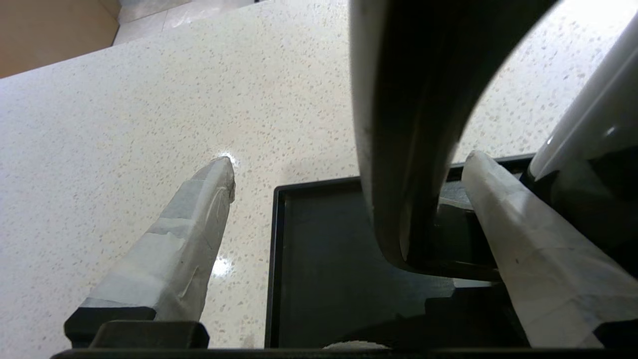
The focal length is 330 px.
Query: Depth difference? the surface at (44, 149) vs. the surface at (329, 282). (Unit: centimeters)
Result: 19.0
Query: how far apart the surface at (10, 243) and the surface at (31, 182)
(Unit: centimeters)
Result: 8.5
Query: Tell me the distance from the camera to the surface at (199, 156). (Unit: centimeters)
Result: 35.3
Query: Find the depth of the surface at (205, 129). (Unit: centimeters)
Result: 37.2
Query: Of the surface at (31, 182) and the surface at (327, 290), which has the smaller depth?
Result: surface at (327, 290)
